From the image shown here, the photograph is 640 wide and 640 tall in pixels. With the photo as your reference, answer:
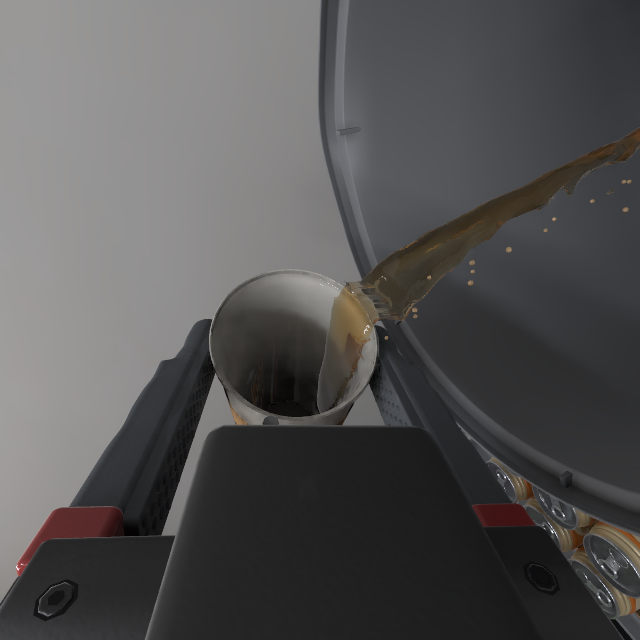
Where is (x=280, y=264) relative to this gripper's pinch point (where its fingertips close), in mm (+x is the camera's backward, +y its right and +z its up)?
(-592, -69, 124)

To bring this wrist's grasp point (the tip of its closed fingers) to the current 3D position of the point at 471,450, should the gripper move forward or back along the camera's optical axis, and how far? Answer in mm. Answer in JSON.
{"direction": "back", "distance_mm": 74}

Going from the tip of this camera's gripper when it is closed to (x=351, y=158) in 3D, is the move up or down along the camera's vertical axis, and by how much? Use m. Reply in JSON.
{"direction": "up", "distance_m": 0.122}

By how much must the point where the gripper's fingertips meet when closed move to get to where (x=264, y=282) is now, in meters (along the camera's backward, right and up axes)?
(0.003, -0.012, 0.026)

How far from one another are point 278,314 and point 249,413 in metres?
0.06

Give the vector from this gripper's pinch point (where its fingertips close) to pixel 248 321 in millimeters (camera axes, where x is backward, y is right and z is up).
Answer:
(-2, -20, 8)

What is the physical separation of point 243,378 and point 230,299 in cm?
4.8

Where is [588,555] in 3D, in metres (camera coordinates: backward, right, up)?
(-0.394, 0.288, -0.253)

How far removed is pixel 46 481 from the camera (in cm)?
83.3

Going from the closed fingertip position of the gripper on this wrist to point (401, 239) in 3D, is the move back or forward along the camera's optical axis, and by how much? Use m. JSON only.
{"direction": "forward", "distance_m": 0.105}

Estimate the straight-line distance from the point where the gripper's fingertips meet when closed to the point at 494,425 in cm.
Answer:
12.1

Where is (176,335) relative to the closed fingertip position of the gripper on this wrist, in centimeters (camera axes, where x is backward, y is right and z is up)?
(-59.0, -28.4, -2.3)

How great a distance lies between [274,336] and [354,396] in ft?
0.25

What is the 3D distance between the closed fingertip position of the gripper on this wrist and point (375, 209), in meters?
0.14

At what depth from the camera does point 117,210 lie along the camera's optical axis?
1.959 feet

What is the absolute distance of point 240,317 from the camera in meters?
0.16

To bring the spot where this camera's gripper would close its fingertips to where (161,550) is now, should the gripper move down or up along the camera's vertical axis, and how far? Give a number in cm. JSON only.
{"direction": "down", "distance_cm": 2.5}

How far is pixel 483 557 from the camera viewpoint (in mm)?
34

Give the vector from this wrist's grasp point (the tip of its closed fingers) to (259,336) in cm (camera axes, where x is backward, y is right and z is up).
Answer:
(-1.4, -1.7, 0.1)

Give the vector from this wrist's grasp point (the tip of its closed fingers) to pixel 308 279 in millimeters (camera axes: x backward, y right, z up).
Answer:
(-1, 7, 27)
